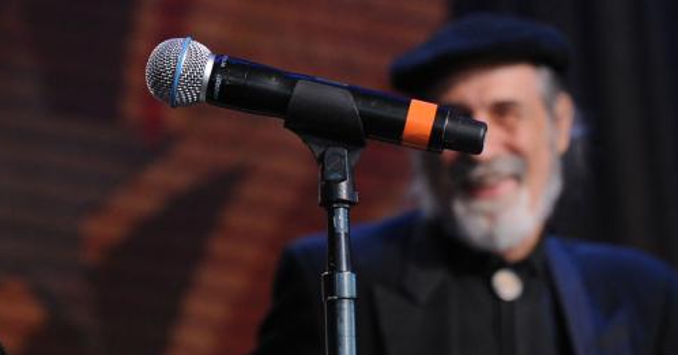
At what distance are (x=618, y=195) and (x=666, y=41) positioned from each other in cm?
49

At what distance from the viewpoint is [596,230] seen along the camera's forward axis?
1130 centimetres

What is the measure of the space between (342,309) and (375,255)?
497cm

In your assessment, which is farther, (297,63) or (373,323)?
(297,63)

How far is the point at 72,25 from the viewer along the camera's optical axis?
1073 centimetres

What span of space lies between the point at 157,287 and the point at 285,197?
628 mm

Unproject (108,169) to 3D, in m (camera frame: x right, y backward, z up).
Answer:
(-0.68, -10.81, 0.02)

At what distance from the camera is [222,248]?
1114 centimetres

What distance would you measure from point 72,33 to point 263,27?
0.80 meters

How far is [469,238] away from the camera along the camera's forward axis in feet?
29.1

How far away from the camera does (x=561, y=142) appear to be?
368 inches

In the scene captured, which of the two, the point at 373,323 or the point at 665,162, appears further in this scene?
the point at 665,162

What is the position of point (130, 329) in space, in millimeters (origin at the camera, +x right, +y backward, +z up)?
(-616, -10784, -450)

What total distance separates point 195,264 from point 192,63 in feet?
22.6

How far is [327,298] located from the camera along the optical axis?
400cm

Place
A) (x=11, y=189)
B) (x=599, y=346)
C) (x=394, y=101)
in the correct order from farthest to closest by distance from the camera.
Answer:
(x=11, y=189) > (x=599, y=346) > (x=394, y=101)

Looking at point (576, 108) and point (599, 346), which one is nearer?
point (599, 346)

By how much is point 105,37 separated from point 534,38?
2118 millimetres

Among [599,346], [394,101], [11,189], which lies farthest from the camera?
[11,189]

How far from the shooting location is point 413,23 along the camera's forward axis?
11782mm

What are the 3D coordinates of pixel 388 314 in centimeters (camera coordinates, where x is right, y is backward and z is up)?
(12, -865, -32)

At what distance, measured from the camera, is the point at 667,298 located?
892 cm

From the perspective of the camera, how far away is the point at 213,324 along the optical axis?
11078mm
